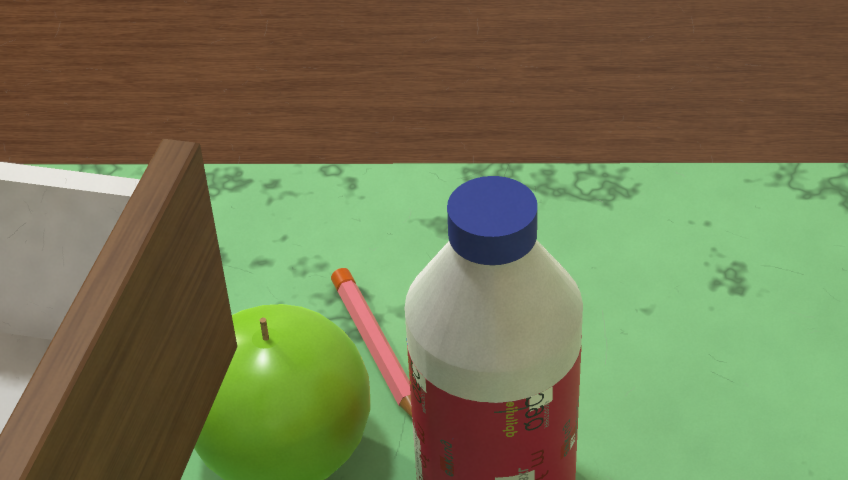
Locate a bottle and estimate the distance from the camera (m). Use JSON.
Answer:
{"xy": [494, 345], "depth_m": 0.509}

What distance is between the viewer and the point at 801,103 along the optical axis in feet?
7.374

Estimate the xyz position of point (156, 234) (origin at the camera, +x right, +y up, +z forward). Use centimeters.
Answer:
(-7.6, 0.2, 43.0)

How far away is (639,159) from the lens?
85.45 inches

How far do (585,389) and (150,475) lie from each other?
248mm

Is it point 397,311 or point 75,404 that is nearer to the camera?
point 75,404

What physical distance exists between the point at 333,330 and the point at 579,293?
0.361ft

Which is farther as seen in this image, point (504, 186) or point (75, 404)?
point (504, 186)

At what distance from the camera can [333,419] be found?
0.577 metres

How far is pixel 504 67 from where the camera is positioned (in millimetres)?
2341

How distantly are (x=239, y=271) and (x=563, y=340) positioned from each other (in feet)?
0.765

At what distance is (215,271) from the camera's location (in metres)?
0.484

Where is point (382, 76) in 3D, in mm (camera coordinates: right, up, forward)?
(-64, 252, 2337)

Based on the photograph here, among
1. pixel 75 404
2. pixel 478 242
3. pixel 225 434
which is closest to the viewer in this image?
pixel 75 404

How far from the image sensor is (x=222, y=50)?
94.63 inches

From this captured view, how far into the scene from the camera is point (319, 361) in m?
0.578

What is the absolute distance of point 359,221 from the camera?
0.730 metres

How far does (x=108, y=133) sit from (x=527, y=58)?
0.651 meters
